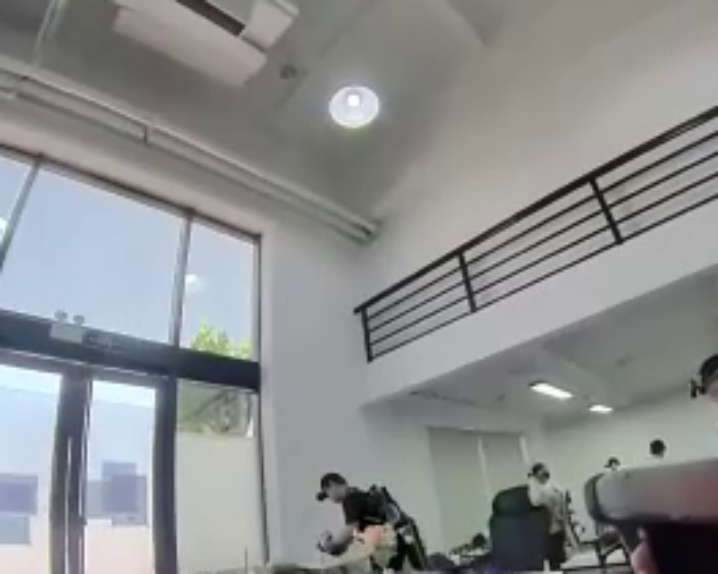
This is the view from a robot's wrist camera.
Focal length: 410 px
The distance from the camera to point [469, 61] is 418 centimeters.
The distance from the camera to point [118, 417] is 268 centimeters.
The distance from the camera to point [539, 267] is 332 centimeters.
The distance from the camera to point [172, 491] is 264 centimeters.
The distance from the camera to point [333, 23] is 368 centimeters.
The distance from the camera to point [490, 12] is 384 centimeters.
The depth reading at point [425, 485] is 419 centimeters.
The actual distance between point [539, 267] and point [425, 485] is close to 265 centimeters.
